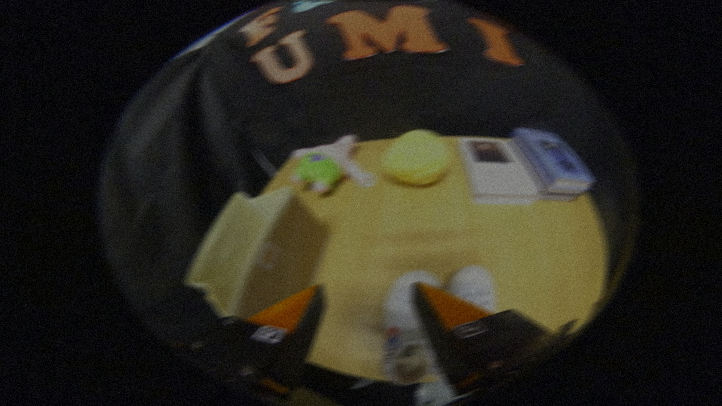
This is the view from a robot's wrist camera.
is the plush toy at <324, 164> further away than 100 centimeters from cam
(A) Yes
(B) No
(B) No
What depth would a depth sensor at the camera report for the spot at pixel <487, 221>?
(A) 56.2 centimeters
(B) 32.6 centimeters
(B) 32.6 centimeters
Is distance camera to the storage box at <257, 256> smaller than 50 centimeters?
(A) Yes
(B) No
(A) Yes
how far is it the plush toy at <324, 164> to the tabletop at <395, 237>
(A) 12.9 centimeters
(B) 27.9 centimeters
(B) 27.9 centimeters
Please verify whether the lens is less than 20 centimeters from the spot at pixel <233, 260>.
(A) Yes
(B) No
(B) No
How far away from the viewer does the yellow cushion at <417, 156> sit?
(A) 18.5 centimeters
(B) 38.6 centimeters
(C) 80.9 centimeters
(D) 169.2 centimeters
(B) 38.6 centimeters
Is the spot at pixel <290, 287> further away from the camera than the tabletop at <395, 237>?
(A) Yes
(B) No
(B) No
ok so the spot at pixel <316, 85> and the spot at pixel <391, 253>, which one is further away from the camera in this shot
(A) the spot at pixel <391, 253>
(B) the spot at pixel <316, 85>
(B) the spot at pixel <316, 85>
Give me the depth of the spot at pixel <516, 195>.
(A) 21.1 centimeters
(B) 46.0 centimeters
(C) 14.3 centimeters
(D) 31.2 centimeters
(D) 31.2 centimeters
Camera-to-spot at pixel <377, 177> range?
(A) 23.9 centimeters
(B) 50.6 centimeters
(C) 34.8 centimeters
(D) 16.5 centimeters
(B) 50.6 centimeters
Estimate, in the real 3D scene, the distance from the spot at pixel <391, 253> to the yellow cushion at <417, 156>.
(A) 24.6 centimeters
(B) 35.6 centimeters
(A) 24.6 centimeters
